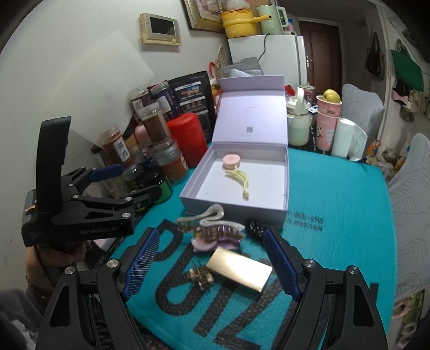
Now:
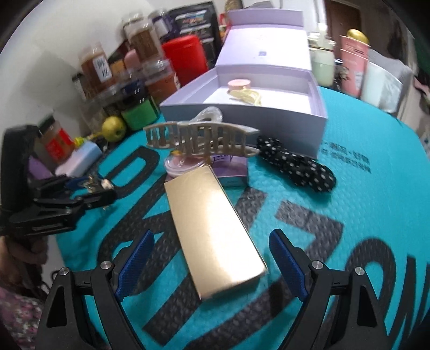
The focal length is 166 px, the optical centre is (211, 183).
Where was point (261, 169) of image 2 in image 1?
[247, 239]
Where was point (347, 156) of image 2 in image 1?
[305, 221]
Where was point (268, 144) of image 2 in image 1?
[251, 227]
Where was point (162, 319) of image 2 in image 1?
[203, 323]
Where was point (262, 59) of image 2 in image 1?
[249, 136]
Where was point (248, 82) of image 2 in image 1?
[239, 158]
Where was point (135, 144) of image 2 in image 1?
[161, 218]
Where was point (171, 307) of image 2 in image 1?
[207, 316]
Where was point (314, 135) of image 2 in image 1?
[279, 218]
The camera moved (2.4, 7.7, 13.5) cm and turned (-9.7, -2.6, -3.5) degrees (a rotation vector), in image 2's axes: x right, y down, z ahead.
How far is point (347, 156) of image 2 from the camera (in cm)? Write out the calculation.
In image 1: (305, 221)
Lens distortion: too large to triangulate
Depth: about 16.3 cm
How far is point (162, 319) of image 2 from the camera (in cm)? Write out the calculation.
In image 1: (203, 323)
Lens distortion: too large to triangulate
Depth: about 9.7 cm
